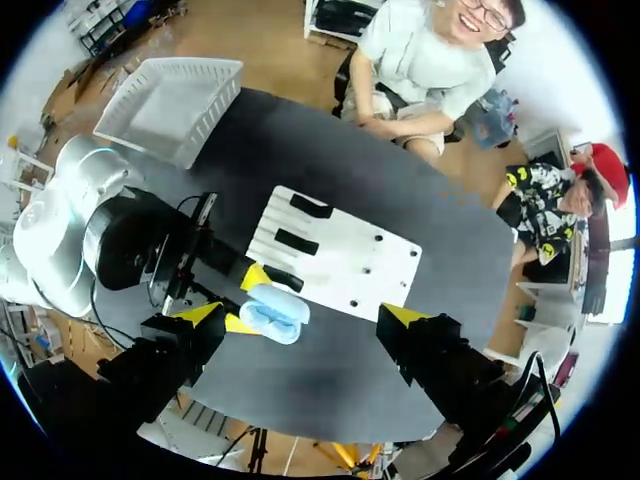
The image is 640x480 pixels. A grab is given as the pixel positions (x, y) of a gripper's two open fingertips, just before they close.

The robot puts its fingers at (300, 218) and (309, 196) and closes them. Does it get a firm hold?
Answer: Yes

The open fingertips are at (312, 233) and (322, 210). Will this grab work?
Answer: No

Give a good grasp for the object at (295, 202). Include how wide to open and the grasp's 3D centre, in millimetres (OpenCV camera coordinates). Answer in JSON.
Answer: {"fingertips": [[305, 221], [314, 197]], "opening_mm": 43, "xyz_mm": [2, -40, 349]}

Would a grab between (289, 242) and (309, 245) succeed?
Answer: No

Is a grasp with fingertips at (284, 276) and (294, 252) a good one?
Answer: No

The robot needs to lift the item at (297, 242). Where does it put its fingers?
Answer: [[291, 254], [300, 230]]

